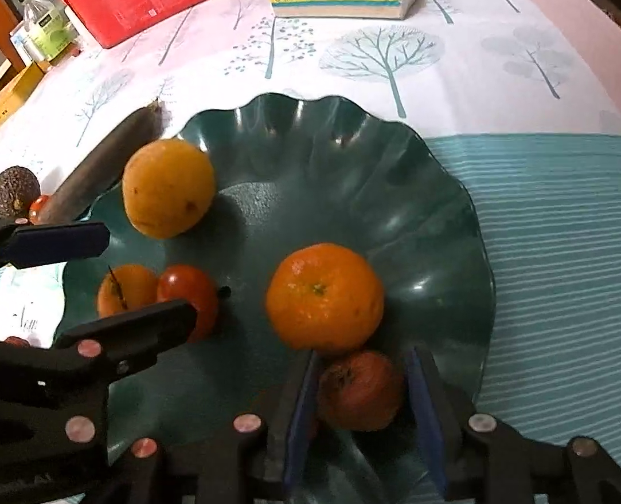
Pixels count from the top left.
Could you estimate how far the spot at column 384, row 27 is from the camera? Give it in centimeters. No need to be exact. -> 26 cm
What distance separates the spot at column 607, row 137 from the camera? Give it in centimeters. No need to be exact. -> 16 cm
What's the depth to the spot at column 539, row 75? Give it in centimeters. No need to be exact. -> 20 cm
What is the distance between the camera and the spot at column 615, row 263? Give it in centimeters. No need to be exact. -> 13 cm
